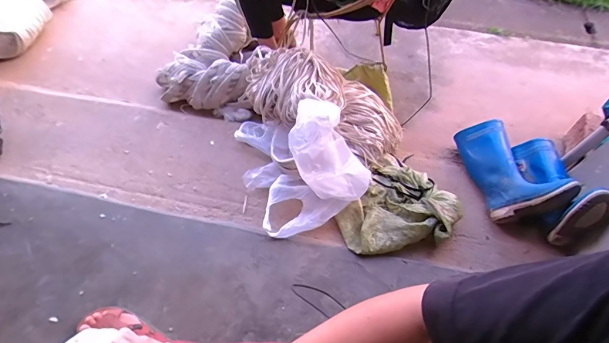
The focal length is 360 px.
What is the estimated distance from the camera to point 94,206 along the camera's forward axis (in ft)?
3.516

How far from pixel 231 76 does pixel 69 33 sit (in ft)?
2.844

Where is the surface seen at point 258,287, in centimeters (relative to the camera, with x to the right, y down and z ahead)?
(-12.2, 30.6, 94.5)

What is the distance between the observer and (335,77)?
1.075 m

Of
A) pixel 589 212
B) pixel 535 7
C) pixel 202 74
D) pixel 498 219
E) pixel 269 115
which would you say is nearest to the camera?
pixel 589 212

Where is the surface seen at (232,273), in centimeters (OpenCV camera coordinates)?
(-19.4, 27.5, 96.7)

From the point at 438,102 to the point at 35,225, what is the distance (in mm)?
1353

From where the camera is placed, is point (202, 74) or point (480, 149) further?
point (202, 74)

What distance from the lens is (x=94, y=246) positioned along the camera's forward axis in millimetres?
1003

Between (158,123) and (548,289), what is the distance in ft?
4.057

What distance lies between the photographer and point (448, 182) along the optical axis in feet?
3.562

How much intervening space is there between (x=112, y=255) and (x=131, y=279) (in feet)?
0.307

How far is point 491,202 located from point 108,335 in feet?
3.132

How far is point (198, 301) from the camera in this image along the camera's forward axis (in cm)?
93.0

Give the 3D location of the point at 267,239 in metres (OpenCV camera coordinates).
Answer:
(-0.103, 0.191, 1.007)

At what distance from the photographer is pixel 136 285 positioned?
948 mm

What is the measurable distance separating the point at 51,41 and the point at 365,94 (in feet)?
4.475

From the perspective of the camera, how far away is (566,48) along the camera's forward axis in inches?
51.51

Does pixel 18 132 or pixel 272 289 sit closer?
pixel 272 289

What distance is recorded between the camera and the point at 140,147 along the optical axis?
1.207 m

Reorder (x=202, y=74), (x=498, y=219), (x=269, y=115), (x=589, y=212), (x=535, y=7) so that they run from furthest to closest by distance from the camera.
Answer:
(x=535, y=7) → (x=202, y=74) → (x=269, y=115) → (x=498, y=219) → (x=589, y=212)

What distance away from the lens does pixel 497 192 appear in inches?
39.15
